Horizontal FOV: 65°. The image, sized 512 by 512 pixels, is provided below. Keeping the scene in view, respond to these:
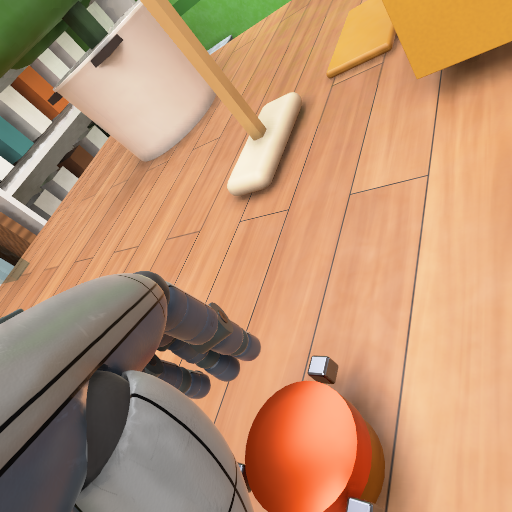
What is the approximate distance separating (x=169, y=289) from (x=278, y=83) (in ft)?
3.20

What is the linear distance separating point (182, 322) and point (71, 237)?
1.32 metres

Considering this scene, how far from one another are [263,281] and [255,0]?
97.81 inches

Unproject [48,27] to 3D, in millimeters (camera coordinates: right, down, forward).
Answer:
(-525, -578, 1015)

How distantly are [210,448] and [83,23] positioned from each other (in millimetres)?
1321

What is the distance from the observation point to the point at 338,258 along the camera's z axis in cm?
51.6

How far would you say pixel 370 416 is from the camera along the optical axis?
371 mm

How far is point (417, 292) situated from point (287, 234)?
0.24m

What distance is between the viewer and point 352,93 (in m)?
0.75

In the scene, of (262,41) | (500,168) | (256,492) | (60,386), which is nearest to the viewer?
(60,386)

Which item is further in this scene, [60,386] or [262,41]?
[262,41]

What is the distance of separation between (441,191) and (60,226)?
1398 mm

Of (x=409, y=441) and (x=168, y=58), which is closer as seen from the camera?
(x=409, y=441)

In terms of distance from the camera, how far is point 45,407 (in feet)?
0.21

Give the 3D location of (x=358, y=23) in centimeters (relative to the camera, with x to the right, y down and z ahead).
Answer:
(22.3, -50.6, 87.3)

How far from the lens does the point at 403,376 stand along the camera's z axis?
374 millimetres

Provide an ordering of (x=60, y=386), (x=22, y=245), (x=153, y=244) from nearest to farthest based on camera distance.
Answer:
(x=60, y=386) → (x=153, y=244) → (x=22, y=245)

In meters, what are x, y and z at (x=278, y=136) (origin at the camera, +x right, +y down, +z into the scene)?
(0.042, -0.225, 0.755)

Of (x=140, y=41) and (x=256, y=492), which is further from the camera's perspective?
(x=140, y=41)

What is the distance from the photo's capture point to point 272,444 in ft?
1.12

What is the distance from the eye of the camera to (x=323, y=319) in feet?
1.55

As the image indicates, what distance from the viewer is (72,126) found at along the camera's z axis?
8.955ft

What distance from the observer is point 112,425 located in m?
0.07
